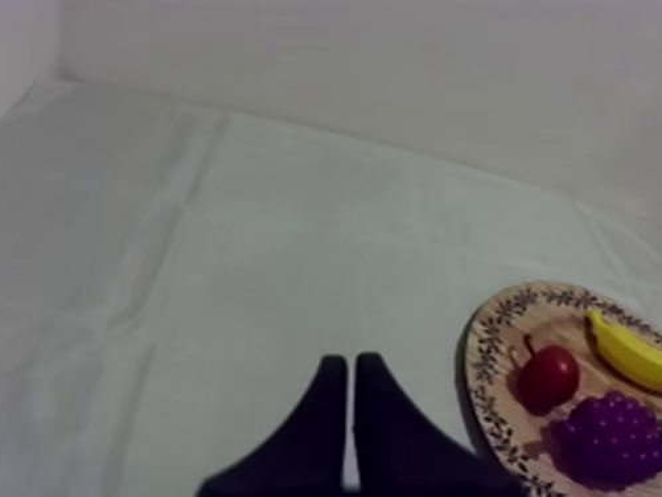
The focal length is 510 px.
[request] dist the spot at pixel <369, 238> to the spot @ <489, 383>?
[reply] Straight line: 19.5cm.
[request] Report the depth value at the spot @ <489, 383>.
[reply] Roughly 37.5cm.
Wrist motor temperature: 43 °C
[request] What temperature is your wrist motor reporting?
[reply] My wrist motor is reporting 43 °C.
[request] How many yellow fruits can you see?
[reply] Just one.
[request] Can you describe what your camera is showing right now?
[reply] I'm looking at a mostly bare, pale surface with some creases in it and a plain light backdrop behind. At the lower right is a round plate with a dark leafy pattern on its rim, holding a banana, a red fruit and a purple bunch of grapes that look like toys. Two dark gripper fingers show at the bottom of the view.
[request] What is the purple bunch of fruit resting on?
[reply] It is resting on the round plate with the patterned rim.
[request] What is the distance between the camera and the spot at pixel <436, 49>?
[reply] I'd estimate 62.5cm.
